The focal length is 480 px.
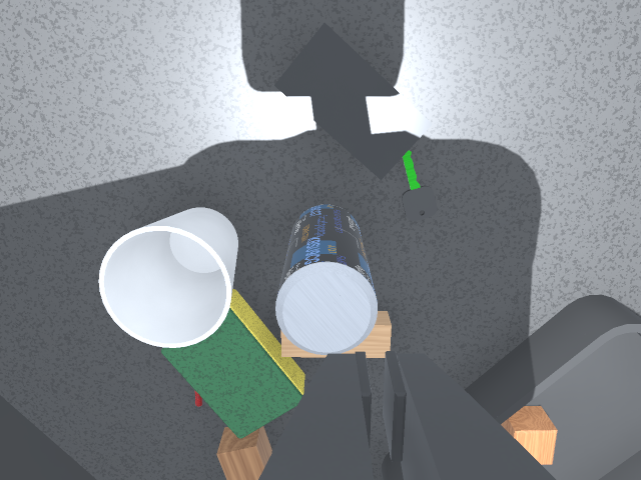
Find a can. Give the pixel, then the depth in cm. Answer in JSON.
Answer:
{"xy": [326, 284], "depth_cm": 24.1}

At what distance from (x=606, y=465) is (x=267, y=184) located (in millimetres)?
391

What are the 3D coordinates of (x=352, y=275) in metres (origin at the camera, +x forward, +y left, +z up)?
(0.241, -0.016, -0.018)

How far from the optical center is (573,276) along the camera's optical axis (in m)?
0.382

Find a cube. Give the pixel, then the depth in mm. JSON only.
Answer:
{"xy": [243, 454], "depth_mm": 395}

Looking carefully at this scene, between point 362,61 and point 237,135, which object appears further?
point 237,135

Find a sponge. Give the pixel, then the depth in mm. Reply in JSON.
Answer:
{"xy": [240, 371], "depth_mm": 368}

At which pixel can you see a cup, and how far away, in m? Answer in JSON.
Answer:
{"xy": [171, 278], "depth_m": 0.358}

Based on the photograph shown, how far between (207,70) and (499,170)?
223 mm

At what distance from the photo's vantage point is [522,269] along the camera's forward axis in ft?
1.250

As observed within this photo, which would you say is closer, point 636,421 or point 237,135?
point 237,135

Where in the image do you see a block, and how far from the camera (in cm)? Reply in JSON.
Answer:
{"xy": [534, 432], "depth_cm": 38.4}

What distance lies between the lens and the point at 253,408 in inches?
14.87

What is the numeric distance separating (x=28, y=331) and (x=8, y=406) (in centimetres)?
38.2

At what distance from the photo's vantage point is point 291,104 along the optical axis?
0.344 meters

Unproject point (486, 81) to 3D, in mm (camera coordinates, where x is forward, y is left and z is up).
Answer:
(339, -116, 111)

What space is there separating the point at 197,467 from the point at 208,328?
0.215 metres

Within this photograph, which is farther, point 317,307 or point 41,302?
point 41,302

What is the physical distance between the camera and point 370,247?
376 millimetres

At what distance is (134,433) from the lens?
43.1 centimetres

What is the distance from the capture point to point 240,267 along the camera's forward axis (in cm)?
38.2

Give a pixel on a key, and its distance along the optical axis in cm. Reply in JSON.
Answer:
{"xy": [417, 195], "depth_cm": 36.0}

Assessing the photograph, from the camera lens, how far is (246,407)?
14.86 inches
